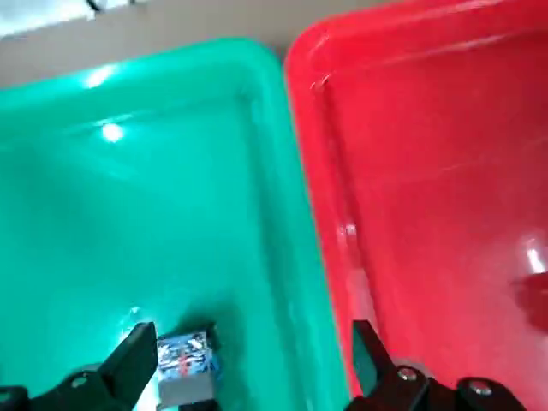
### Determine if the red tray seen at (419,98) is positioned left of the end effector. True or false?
False

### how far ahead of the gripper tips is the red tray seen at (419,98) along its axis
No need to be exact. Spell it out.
Ninety millimetres

